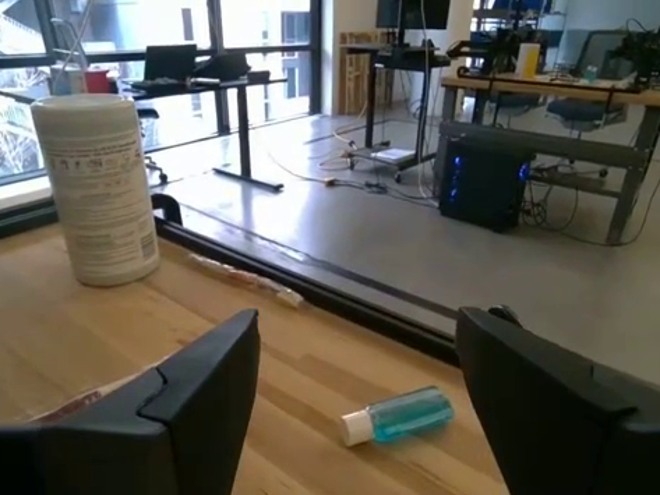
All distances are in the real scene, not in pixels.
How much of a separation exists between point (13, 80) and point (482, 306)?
3617 mm

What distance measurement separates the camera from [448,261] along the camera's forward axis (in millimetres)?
2556

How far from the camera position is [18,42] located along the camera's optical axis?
326.0 centimetres

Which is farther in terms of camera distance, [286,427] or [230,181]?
[230,181]

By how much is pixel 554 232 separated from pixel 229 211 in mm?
2184

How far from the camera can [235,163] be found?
4.034 m

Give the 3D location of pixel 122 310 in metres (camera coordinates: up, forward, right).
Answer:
(-0.071, 0.505, -0.236)

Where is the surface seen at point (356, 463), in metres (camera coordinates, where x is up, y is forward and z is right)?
(-0.161, 0.334, 0.020)

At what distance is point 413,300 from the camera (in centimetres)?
217.5

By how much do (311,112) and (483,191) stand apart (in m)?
3.405

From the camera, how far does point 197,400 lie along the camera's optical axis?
65mm

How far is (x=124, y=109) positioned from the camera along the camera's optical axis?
493mm

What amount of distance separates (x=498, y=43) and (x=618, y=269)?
5.604ft

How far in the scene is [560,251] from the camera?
2.703 metres

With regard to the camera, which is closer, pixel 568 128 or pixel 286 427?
pixel 286 427

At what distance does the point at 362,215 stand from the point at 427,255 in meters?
0.669

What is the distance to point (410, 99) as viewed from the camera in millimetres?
4904

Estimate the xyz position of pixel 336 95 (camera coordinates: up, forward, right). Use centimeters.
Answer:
(188.1, 557.1, 8.5)

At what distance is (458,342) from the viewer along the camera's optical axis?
106 mm

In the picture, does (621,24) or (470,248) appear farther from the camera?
(621,24)

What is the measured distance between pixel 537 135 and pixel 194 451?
3.300m

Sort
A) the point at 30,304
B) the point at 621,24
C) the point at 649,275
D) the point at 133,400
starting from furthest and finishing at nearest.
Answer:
the point at 621,24 → the point at 649,275 → the point at 30,304 → the point at 133,400

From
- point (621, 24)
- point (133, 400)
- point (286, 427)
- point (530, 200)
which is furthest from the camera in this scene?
point (621, 24)
